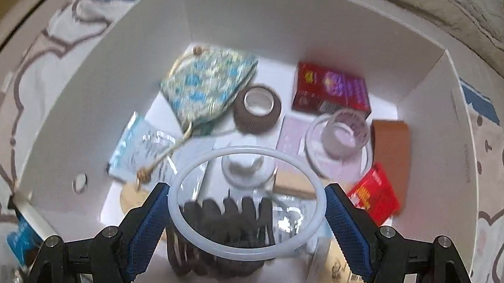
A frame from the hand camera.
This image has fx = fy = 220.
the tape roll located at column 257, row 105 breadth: 46 millimeters
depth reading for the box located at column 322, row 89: 224 millimeters
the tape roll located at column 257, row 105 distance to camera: 214 millimeters
